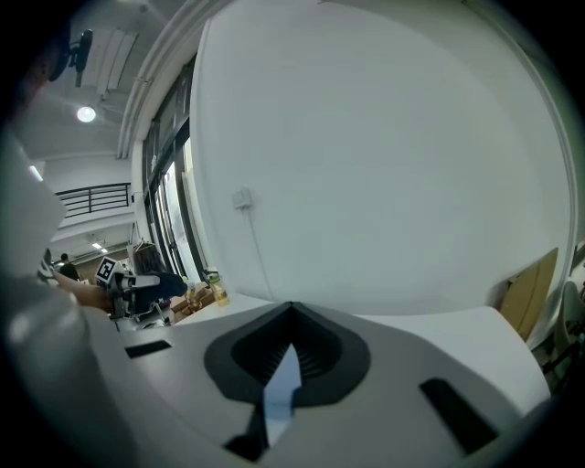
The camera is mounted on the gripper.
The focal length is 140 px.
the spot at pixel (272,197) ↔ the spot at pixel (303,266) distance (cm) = 31.0
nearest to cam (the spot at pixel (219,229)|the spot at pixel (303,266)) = spot at pixel (303,266)
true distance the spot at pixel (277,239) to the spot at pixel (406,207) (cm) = 49.3
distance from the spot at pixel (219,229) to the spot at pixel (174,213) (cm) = 166.2
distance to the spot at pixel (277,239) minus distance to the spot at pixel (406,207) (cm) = 22.2
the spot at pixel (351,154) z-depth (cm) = 39.8
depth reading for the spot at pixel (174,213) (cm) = 162.9
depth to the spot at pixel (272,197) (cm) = 55.6
